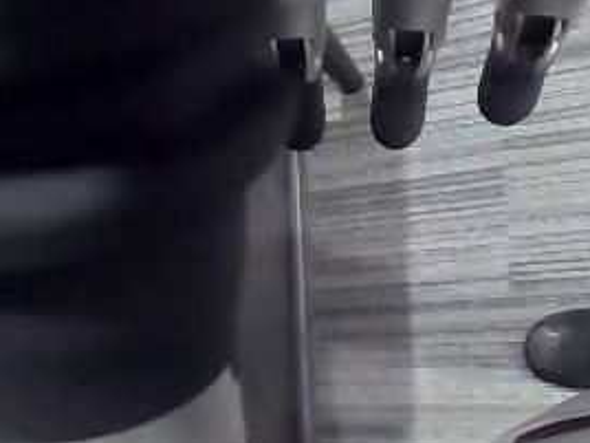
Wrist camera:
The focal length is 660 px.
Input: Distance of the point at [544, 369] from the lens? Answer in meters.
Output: ~0.53 m.
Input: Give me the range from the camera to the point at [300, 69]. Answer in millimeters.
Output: ~144 mm.
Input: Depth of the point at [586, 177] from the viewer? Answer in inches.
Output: ~22 in.
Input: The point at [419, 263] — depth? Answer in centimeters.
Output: ~60 cm.
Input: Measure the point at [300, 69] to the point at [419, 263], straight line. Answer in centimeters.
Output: ~47 cm.
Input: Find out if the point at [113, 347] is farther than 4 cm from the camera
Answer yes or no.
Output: Yes.
